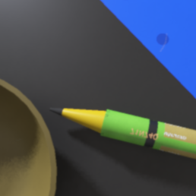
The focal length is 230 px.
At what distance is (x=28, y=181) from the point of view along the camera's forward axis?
0.150 meters

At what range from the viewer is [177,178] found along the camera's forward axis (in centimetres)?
14.6

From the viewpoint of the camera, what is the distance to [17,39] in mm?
171

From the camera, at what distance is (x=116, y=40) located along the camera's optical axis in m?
0.163

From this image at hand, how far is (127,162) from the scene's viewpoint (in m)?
0.150

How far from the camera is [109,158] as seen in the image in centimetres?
15.2

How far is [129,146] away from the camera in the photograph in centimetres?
15.2

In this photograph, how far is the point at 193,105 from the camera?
0.151m

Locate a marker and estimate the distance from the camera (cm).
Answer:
(152, 133), 13.5 cm

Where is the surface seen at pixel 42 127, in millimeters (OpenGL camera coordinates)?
(-30, -16, -128)
